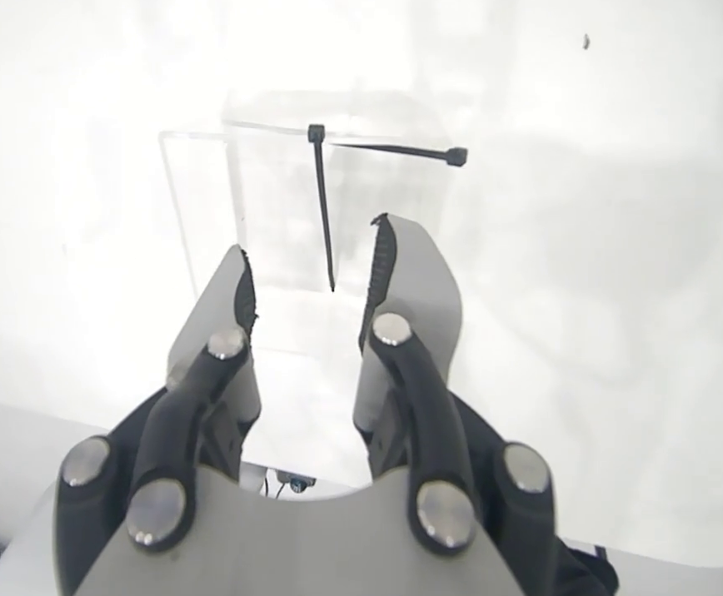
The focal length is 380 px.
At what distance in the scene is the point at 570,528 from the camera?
10.90 inches

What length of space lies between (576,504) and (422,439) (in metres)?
0.245

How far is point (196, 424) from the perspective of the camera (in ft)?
0.234

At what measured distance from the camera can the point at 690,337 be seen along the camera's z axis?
17.7 centimetres

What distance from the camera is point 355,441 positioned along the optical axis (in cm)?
26.5

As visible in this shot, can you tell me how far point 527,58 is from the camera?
0.118 m

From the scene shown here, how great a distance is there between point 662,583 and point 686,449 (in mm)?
2079

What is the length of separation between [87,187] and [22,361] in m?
0.193

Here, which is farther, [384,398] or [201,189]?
[201,189]

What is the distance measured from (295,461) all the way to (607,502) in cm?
20.1

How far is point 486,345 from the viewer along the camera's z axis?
0.197 metres

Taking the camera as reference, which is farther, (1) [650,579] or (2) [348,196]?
(1) [650,579]

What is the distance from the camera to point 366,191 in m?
0.155

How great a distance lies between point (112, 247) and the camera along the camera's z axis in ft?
0.644

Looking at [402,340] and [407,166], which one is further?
[407,166]

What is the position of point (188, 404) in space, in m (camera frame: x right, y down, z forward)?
(-0.035, 0.020, 0.074)

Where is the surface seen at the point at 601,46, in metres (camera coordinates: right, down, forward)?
(0.076, -0.081, 0.114)
